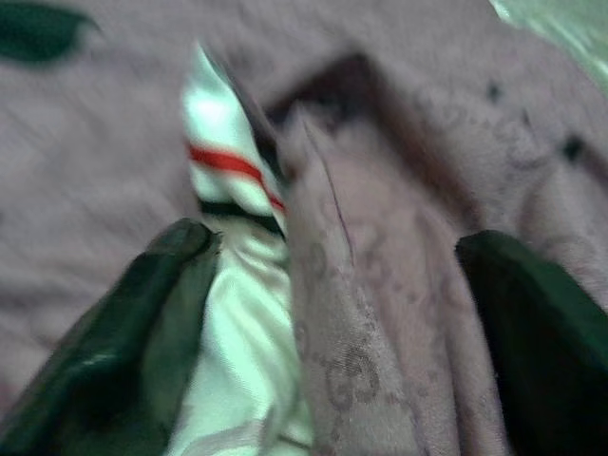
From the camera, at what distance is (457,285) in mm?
91

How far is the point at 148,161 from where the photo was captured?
0.516 ft

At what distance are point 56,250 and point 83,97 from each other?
0.095 m

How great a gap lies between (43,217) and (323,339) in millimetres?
108

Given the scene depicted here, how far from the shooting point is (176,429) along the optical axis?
7.2cm

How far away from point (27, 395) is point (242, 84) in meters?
0.099

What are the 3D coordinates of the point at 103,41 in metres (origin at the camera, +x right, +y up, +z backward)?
(-0.111, 0.102, -0.218)

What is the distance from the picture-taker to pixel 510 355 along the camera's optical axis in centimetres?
7.5

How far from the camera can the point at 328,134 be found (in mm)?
126

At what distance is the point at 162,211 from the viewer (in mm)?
138

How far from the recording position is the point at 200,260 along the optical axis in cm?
8.7

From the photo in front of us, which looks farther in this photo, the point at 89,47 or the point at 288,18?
the point at 288,18

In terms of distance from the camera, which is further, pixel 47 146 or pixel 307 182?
pixel 47 146

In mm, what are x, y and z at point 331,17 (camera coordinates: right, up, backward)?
(22, 159, -299)

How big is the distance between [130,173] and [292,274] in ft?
0.296

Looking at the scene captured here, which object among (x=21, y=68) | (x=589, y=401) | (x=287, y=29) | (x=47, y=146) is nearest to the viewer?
(x=589, y=401)

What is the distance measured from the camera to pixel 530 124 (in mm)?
224

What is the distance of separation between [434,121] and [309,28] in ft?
0.669

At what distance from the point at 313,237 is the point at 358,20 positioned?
28.0 centimetres

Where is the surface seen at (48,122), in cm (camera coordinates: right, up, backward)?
(-10.8, 4.3, -16.7)

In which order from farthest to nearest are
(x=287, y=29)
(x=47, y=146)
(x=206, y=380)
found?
(x=287, y=29) > (x=47, y=146) > (x=206, y=380)

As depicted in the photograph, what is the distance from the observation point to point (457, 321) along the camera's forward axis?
82mm

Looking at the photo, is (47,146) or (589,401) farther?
(47,146)
